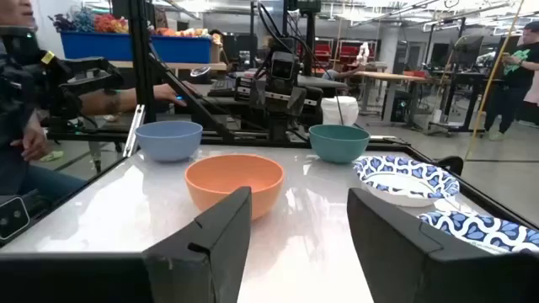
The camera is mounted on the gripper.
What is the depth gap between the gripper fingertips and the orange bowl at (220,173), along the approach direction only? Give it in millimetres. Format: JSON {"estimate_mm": 371}
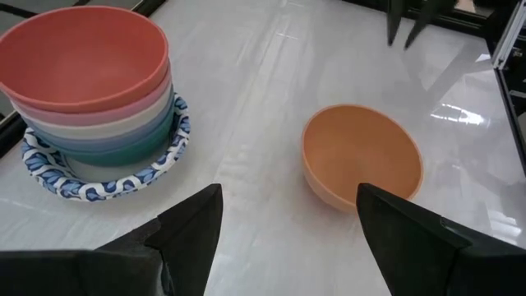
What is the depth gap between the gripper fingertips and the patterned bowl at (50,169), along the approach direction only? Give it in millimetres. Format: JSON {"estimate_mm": 172}
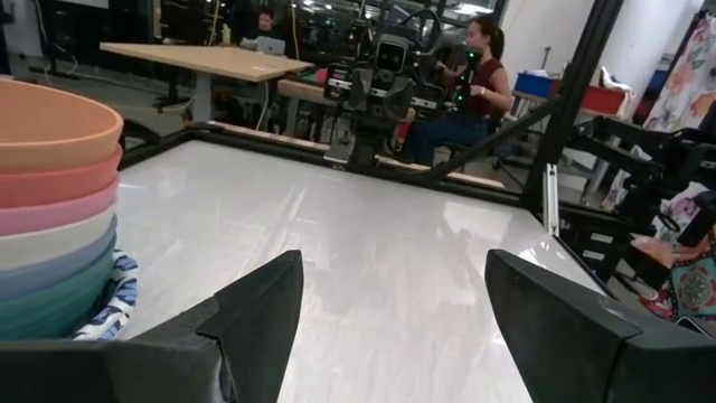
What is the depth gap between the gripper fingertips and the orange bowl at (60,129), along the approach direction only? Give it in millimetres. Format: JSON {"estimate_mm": 168}
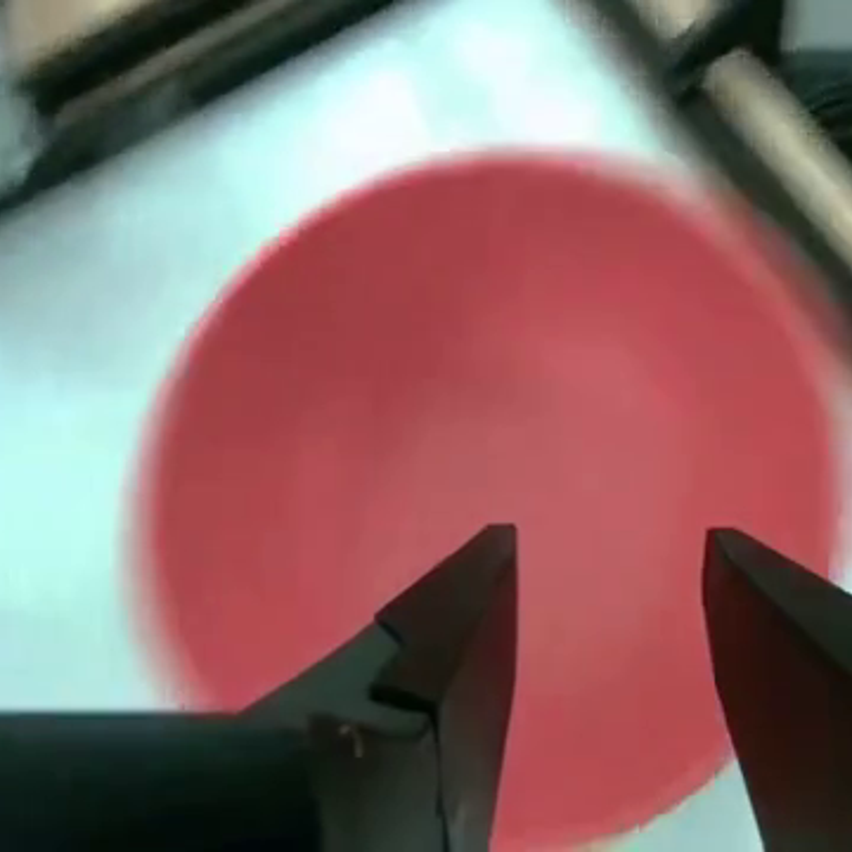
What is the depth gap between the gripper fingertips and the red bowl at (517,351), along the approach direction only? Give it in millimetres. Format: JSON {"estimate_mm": 116}
